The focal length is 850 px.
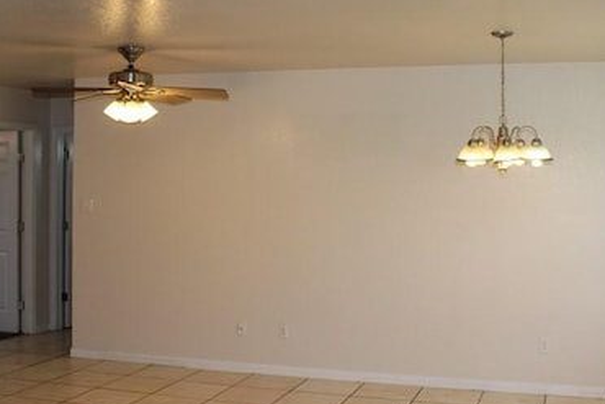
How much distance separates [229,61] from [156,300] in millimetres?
2279

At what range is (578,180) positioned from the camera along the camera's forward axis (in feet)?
20.7

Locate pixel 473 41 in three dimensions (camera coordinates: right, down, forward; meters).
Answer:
(1.10, -1.03, 5.37)

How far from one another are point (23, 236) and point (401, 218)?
415 centimetres

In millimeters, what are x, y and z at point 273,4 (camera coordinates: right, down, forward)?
(-146, -1007, 4268)

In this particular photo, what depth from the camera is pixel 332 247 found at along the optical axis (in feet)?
22.6

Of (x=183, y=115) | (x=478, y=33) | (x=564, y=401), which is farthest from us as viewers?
(x=183, y=115)

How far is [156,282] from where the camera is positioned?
24.4 feet

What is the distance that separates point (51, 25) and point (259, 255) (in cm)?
288

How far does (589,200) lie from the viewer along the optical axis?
6.30 m

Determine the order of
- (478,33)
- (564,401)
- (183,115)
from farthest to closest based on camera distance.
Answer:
1. (183,115)
2. (564,401)
3. (478,33)

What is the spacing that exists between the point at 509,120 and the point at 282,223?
6.58 ft

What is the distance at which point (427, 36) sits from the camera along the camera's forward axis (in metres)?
5.19

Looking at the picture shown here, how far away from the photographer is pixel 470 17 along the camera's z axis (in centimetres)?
455

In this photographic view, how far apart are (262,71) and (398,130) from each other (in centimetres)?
125

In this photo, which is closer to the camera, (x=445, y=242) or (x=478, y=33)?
(x=478, y=33)

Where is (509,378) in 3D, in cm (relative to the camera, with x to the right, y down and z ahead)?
(157, 133, 651)

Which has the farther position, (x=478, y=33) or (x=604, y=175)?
(x=604, y=175)

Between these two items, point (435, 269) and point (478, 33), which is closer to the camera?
point (478, 33)

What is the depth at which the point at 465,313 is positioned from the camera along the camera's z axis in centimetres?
658

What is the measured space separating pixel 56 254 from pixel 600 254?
5511 millimetres

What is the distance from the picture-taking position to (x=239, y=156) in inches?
281

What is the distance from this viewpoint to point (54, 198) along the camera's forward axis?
891 centimetres
